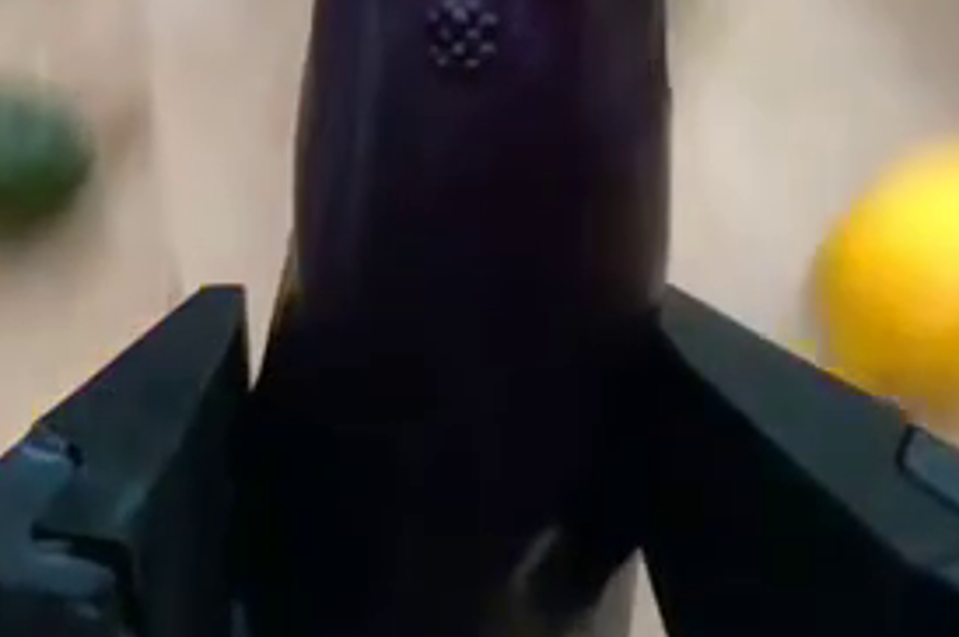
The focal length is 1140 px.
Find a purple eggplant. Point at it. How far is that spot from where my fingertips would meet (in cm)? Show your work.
Where the fingertips would meet: pixel (420, 349), depth ≈ 10.9 cm
Purple eggplant: pixel (432, 537), depth ≈ 8.6 cm
Ahead = object depth - fingertip depth = 8.6 - 10.9 = -2.3 cm
Right of the fingertips ≈ -0.1 cm
Down from the fingertips ≈ 1.0 cm
Total distance = √(ahead² + right² + down²) = √((-2.3)² + (-0.1)² + 1.0²) = 2.5 cm
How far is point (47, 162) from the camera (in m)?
0.414
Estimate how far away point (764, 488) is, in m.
0.074
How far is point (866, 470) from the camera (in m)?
0.069
